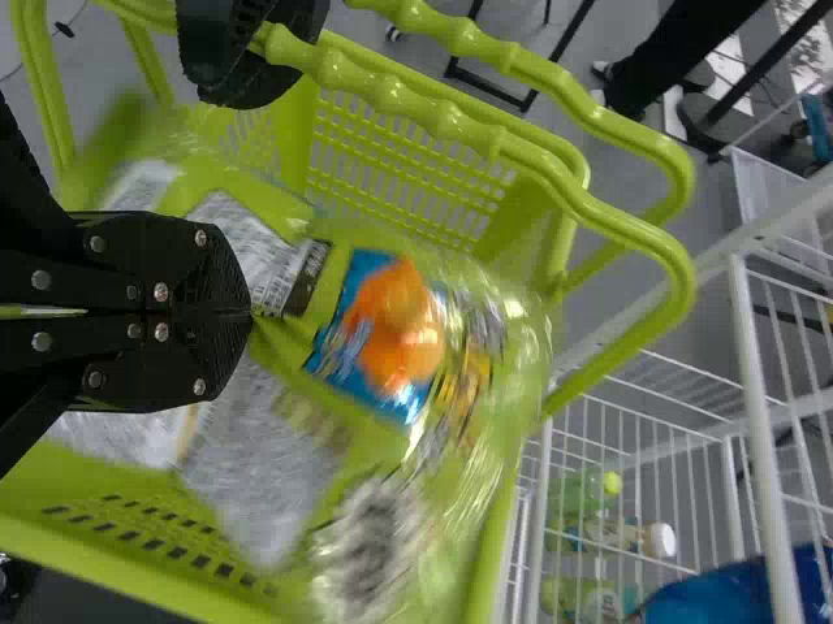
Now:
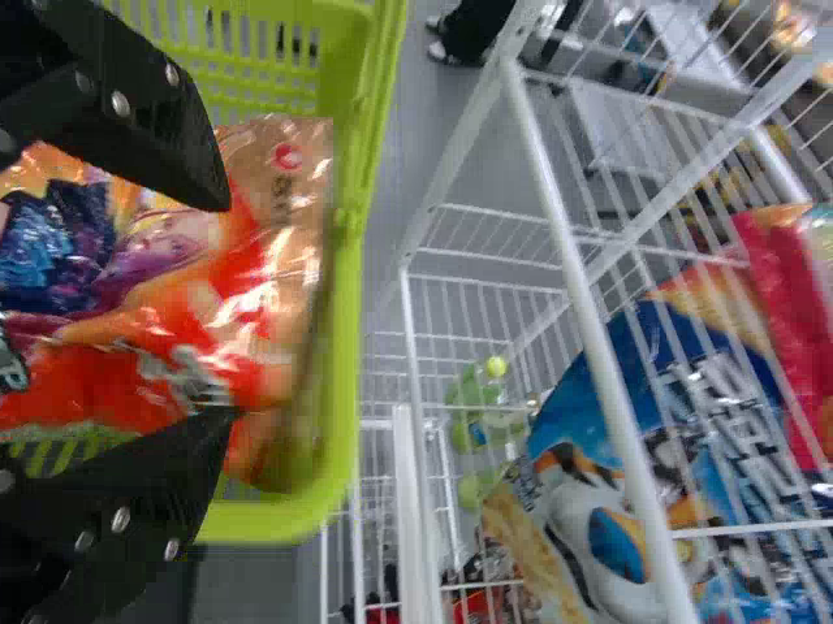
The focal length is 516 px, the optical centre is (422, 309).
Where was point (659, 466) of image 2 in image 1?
out of view
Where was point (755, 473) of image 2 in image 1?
out of view
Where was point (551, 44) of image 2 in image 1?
[719, 107]
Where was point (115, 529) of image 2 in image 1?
on the gripper
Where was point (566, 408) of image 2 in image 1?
[705, 605]
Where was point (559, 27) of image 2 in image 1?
[733, 92]
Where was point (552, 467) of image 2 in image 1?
out of view
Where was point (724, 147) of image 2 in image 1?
out of view
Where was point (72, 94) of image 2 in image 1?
on the gripper
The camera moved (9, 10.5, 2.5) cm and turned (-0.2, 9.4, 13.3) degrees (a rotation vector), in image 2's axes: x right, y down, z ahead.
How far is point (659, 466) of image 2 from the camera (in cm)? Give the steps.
In image 1: out of view, so can't triangulate
Depth ≈ 35.3 cm
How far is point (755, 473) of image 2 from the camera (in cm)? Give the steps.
In image 1: out of view, so can't triangulate
Depth ≈ 31.5 cm
